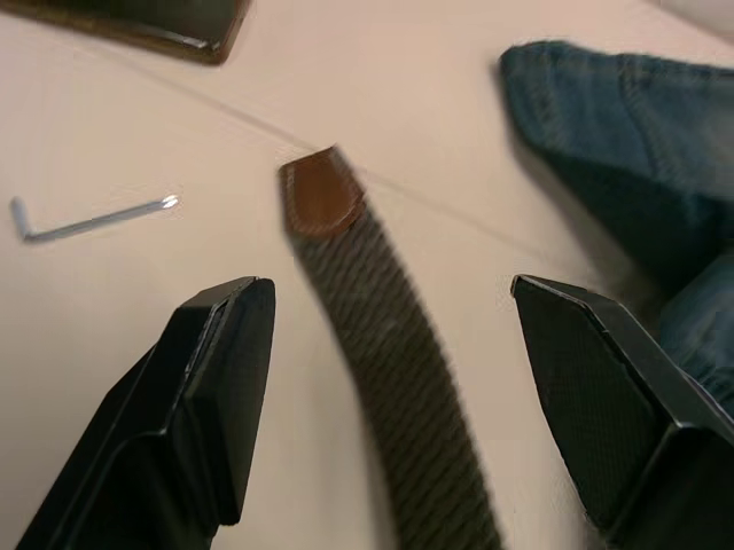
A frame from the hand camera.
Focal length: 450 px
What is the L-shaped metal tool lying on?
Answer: The L-shaped metal tool is lying on the pale, flat surface.
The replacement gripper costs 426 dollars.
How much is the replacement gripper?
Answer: The replacement gripper costs 426 dollars.
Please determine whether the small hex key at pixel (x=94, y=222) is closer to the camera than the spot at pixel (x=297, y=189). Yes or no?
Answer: Yes
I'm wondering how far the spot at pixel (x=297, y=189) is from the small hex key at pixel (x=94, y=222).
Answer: 7.0 cm
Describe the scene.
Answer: A dark woven belt with a brown leather tip lies on a pale surface between two black gripper fingers. A small L-shaped metal key is on the left, and blue denim is on the right. Part of a dark, glossy object shows at the top left.
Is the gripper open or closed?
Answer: The gripper is open, with its two fingers apart.
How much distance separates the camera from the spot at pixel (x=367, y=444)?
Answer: 13.7 cm
